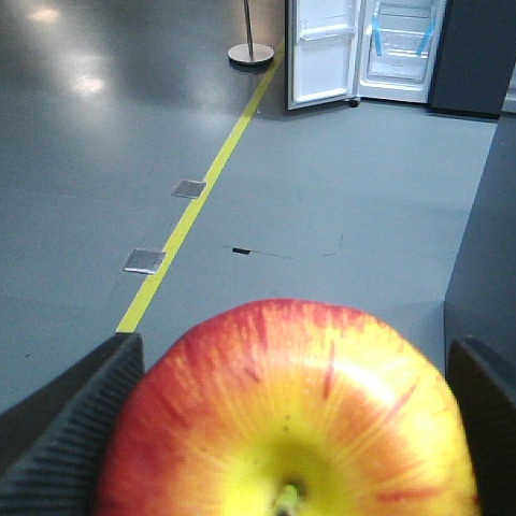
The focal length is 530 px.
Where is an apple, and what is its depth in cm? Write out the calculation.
Location: (290, 413)
Endpoints: (125, 407), (457, 407)
Span in the image = 457 − 125 = 332 px
Real span ≈ 5.9 cm
Distance = focal length × real span ÷ span in the image = 530 × 5.9 ÷ 332 = 9.4 cm
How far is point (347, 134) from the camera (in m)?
2.514
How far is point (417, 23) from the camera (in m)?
2.778
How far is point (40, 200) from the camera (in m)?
2.129
